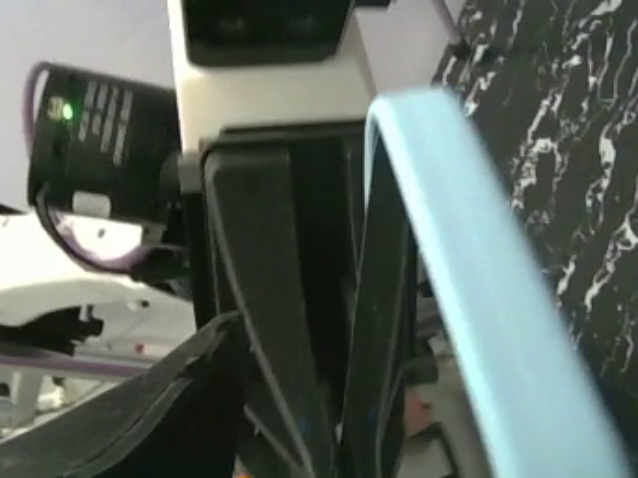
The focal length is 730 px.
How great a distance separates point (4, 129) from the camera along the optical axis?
2.631 ft

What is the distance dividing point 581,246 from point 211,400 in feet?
1.67

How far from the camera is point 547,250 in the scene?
1.995 feet

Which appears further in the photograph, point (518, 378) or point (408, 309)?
point (408, 309)

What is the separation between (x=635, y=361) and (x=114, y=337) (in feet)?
1.26

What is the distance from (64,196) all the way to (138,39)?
22.09 inches

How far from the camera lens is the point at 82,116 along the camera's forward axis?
27.2 cm

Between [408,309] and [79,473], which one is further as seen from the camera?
[408,309]

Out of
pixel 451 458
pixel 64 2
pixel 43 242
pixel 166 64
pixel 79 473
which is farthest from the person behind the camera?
pixel 166 64

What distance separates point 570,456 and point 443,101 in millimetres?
61

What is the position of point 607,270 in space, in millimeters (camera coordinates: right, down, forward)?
(220, 24, 542)

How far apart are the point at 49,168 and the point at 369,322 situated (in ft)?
0.49

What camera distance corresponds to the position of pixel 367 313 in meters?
0.19

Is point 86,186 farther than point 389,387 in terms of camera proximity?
Yes

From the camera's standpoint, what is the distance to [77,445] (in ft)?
0.27

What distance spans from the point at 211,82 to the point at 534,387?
0.470 feet

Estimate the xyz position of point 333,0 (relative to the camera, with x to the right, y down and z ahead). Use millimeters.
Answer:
(4, -58, 178)

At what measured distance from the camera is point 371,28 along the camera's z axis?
846 millimetres

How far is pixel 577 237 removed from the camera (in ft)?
1.90

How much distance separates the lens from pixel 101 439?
8.5cm

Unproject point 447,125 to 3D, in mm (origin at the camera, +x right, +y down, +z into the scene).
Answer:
(20, -18, 112)

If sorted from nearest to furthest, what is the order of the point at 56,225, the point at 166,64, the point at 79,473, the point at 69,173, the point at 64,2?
the point at 79,473, the point at 69,173, the point at 56,225, the point at 64,2, the point at 166,64

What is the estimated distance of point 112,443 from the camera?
3.30 inches
